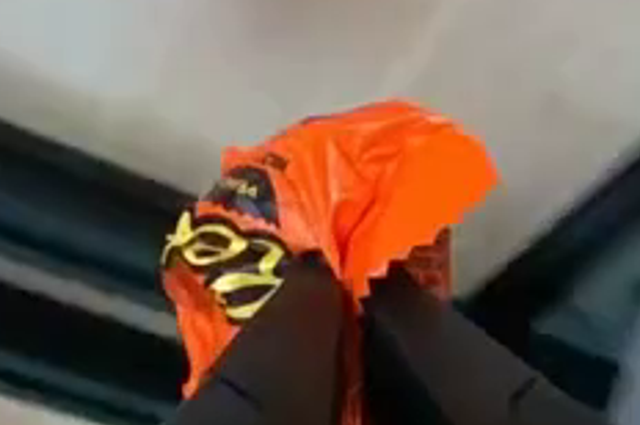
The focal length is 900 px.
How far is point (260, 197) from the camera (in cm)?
11.1
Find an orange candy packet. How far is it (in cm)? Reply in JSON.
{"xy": [335, 202], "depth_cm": 10.4}
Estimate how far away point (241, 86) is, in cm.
17.7
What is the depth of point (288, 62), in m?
0.173
